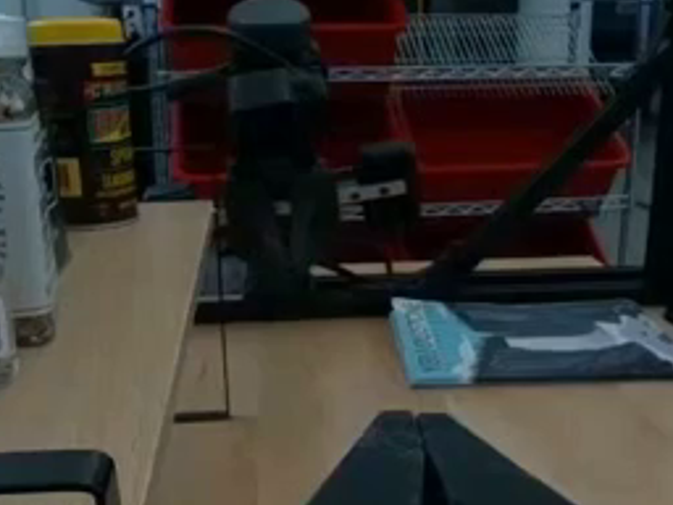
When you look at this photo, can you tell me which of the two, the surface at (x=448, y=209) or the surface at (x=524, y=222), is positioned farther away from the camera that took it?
surface at (x=448, y=209)
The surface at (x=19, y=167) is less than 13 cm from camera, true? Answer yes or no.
No
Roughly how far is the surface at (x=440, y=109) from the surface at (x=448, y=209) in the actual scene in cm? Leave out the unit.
25.6
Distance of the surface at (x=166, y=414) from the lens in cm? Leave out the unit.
24.0
